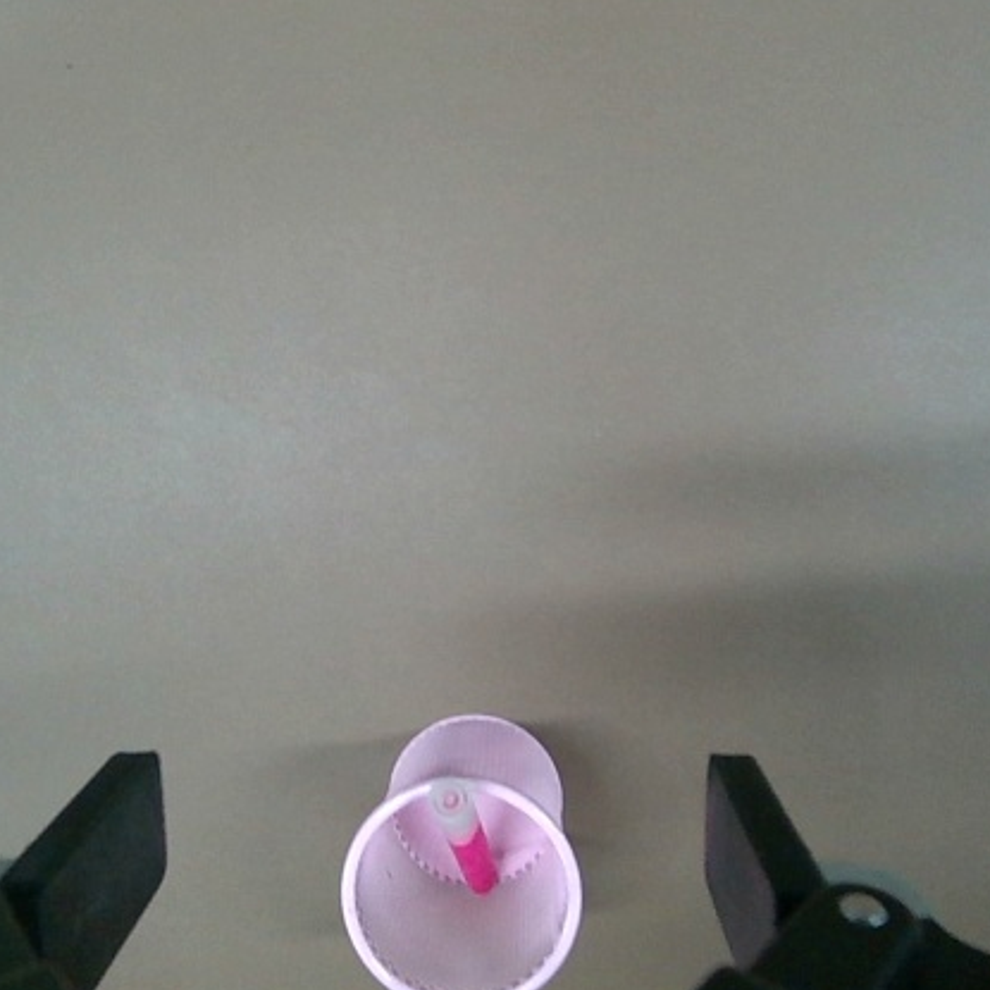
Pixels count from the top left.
Along the approach direction, how far is the pink marker located at (x=452, y=802) past the fingertips? (Unit: inches) 6.7
